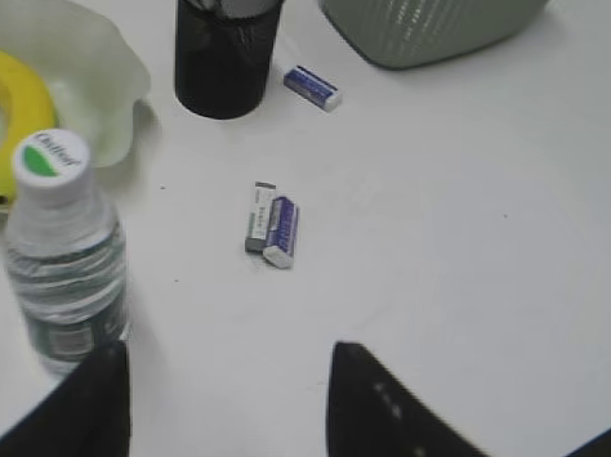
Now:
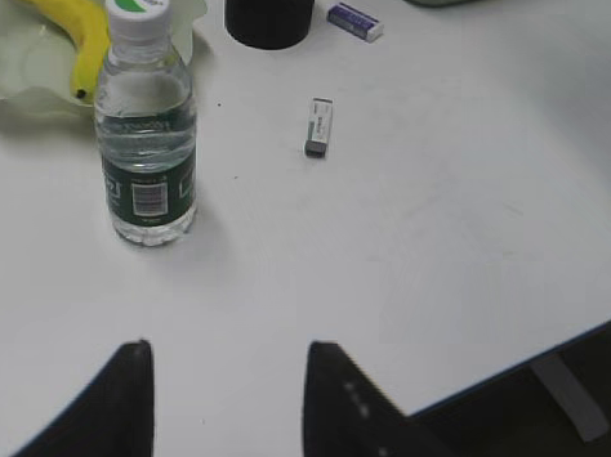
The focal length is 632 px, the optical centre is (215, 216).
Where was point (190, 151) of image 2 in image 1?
[117, 288]
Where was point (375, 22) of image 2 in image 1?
[334, 90]
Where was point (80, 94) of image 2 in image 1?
[0, 201]
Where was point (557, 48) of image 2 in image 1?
[524, 121]
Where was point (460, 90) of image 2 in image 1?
[422, 173]
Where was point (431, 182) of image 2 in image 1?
[388, 286]
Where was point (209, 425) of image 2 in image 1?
out of view
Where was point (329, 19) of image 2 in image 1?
[285, 84]
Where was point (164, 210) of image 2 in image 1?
[89, 348]
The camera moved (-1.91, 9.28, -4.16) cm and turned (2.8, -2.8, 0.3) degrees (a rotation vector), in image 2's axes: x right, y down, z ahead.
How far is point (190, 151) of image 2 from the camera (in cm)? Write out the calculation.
Same point in image 1: (117, 288)
Lens distortion: small
Without the rotation = (117, 288) rotated by (-2.8, 2.8, -0.3) degrees = (148, 319)
Shift in y = 319 - 151 = 168 px
Pixels from centre = 319 - 216 = 103 px
Depth = (focal length * move down - pixels from centre * move ahead) / shift = (632 * 9.28 - 103 * (-4.16)) / 168 = (5864.96 - (-428.48)) / 168 = 6293.44 / 168 = 37.5 cm
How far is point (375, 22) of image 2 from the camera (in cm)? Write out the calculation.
Same point in image 1: (334, 90)
Lens distortion: small
Without the rotation = (334, 90) rotated by (-2.8, 2.8, -0.3) degrees = (365, 120)
Shift in y = 120 - 22 = 98 px
Pixels from centre = 120 - 216 = -96 px
Depth = (focal length * move down - pixels from centre * move ahead) / shift = (632 * 9.28 - (-96) * (-4.16)) / 98 = (5864.96 - 399.36) / 98 = 5465.6 / 98 = 55.8 cm
